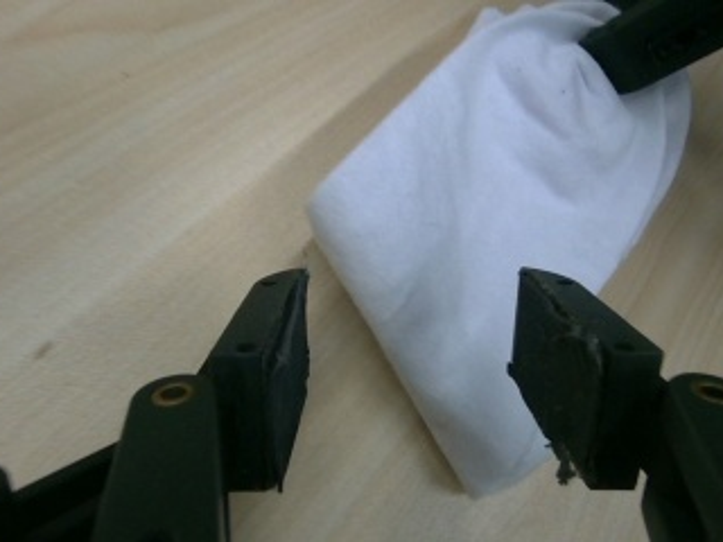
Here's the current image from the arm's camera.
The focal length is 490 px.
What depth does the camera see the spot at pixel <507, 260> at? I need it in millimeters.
133
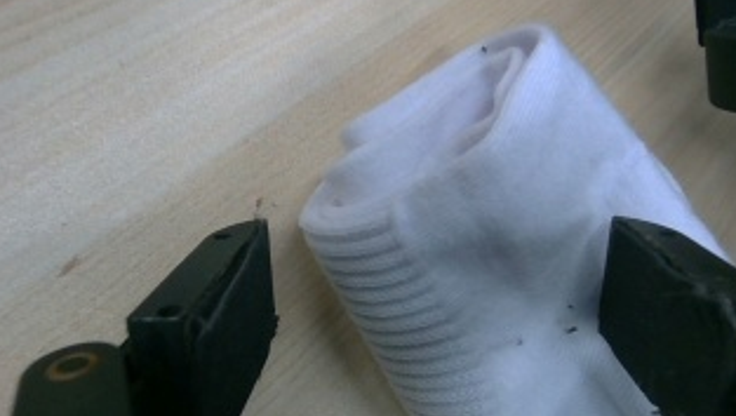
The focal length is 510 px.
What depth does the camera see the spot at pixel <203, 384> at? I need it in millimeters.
65
